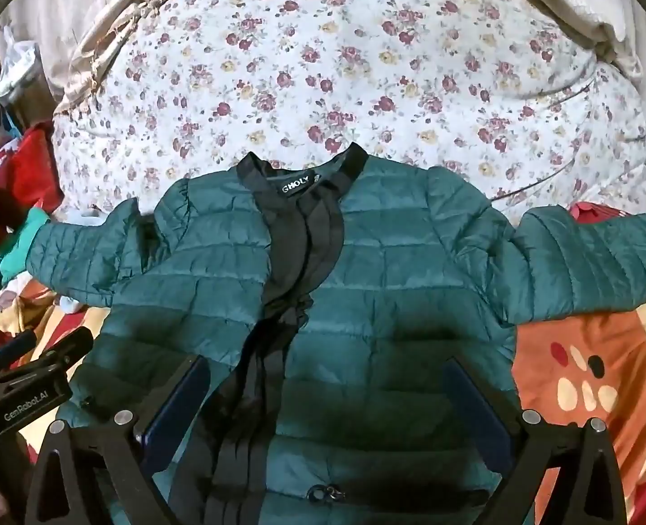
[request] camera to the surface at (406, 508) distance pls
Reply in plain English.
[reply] Maybe 4.7 inches.
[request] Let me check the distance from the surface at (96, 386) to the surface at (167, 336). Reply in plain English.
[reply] Around 4.1 inches, point to point.
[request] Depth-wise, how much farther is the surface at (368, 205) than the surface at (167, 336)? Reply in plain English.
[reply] That's about 3.1 inches.
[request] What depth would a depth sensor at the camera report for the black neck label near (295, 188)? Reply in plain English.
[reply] Looks like 13.3 inches.
